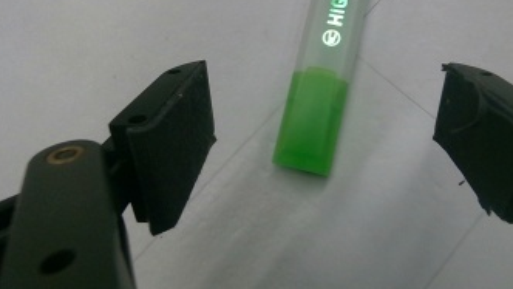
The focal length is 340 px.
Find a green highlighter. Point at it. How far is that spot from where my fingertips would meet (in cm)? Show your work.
Where the fingertips would meet: at (317, 101), depth ~ 10.8 cm
Green highlighter: at (326, 70), depth ~ 13.7 cm
Ahead = object depth - fingertip depth = 13.7 - 10.8 = 2.9 cm
Right of the fingertips ~ 0.5 cm
Down from the fingertips ~ -1.4 cm
Distance = sqrt(ahead**2 + right**2 + down**2) = sqrt(2.9**2 + 0.5**2 + (-1.4)**2) = 3.3 cm
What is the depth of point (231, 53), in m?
0.15
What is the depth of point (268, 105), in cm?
14.9
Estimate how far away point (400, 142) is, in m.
0.14
